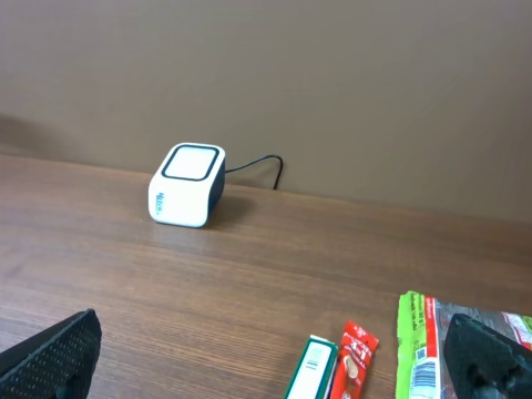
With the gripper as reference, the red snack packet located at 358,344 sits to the right.
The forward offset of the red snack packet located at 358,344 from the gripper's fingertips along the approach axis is 16.2 cm.
